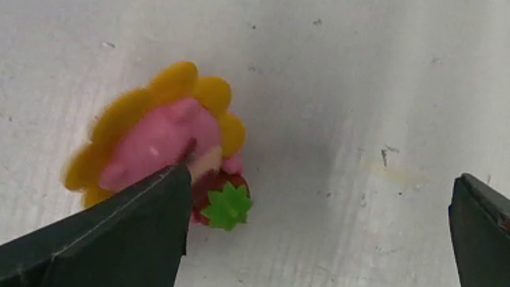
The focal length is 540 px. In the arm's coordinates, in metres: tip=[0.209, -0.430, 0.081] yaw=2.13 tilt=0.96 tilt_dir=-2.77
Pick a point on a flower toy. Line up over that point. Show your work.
Flower toy: pixel (172, 122)
Spot straight below the gripper: (282, 173)
Error right in the picture: about -0.040 m
Error up in the picture: about 0.018 m
Picture right, in the arm's axes = (cos(yaw), sin(yaw)) = (cos(2.13), sin(2.13)) = (-0.531, 0.848)
Picture up, in the arm's axes = (-sin(yaw), cos(yaw)) = (-0.848, -0.531)
Move = error right * picture right + error up * picture up = -0.040 * (-0.531, 0.848) + 0.018 * (-0.848, -0.531) = (0.006, -0.043) m
Goal = tip + move = (0.209, -0.430) + (0.006, -0.043) = (0.215, -0.473) m
Distance to move = sqrt(0.006^2 + (-0.043)^2) = 0.043 m
Already lined up (within 0.02 m)? 0.043 >= 0.02, so no
